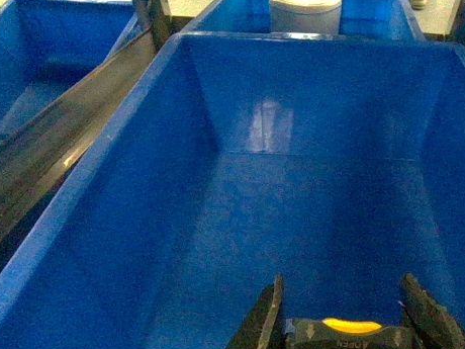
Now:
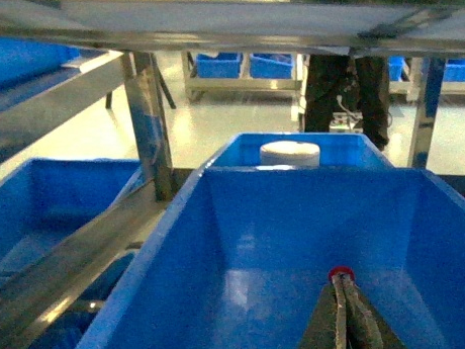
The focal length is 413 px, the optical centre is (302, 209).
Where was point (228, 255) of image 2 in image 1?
[221, 135]
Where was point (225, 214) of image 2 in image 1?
[215, 90]
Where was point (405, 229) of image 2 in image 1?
[425, 117]
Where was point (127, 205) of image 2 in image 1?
[120, 63]
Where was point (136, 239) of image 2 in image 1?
hidden
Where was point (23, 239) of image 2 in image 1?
[24, 92]
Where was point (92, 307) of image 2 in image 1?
hidden
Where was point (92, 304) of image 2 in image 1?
hidden
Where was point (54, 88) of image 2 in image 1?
out of view
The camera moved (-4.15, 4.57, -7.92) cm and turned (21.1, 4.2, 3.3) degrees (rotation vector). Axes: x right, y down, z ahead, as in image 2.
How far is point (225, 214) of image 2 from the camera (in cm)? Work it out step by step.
Match in image 1: (215, 90)
Lens distortion: small
Without the rotation = (215, 90) rotated by (-21.1, -4.2, -3.3) degrees = (184, 251)
Disparity in x = 184 − 225 = -41 px
Pixels from centre = 184 − 302 = -118 px
Depth = (focal length × move right − pixels from centre × move ahead) ÷ disparity = (413 × (-4.15) − (-118) × (-7.92)) ÷ (-41) = (-1713.95 − 934.56) ÷ (-41) = -2648.51 ÷ (-41) = 64.6 cm
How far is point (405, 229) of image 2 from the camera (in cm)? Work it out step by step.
Match in image 1: (425, 117)
Lens distortion: small
Without the rotation = (425, 117) rotated by (-21.1, -4.2, -3.3) degrees = (390, 265)
Disparity in y = 265 − 229 = 36 px
Pixels from centre = 265 − 209 = 56 px
Depth = (focal length × move down − pixels from centre × move ahead) ÷ disparity = (413 × 4.57 − 56 × (-7.92)) ÷ 36 = (1887.41 − (-443.52)) ÷ 36 = 2330.93 ÷ 36 = 64.7 cm
